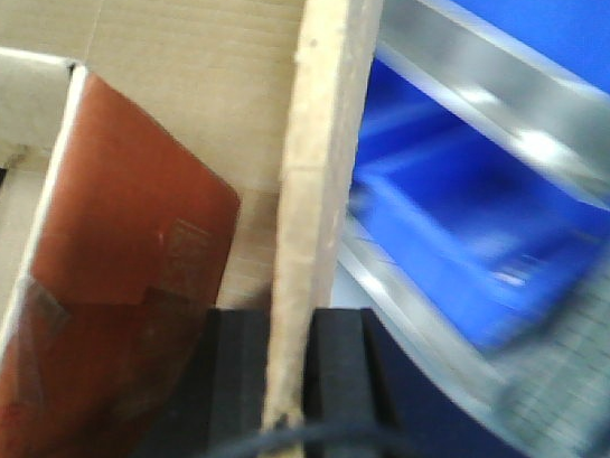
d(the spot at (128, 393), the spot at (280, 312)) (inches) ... 4
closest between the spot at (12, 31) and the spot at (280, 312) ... spot at (280, 312)
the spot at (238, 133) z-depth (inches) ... 11
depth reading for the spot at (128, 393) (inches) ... 7
